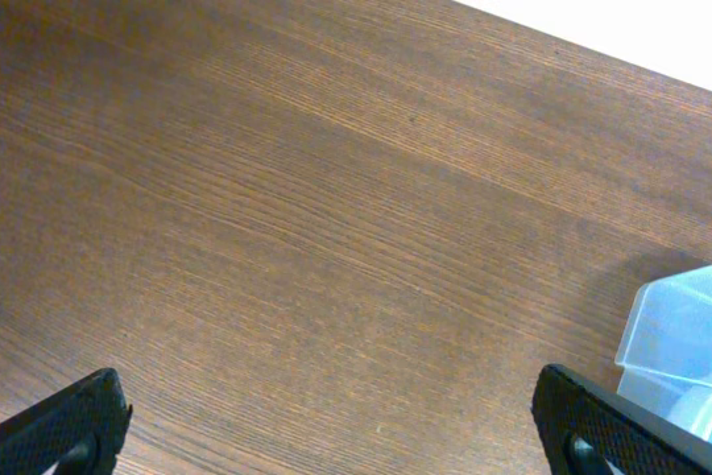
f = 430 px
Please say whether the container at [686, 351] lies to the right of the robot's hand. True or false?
True.

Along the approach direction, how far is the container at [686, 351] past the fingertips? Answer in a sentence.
Measured along the approach axis, the fingertips are short of the container at [686, 351] by 168 mm.

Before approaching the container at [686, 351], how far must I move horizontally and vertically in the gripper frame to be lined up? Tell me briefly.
Move the gripper 253 mm right and 135 mm down.

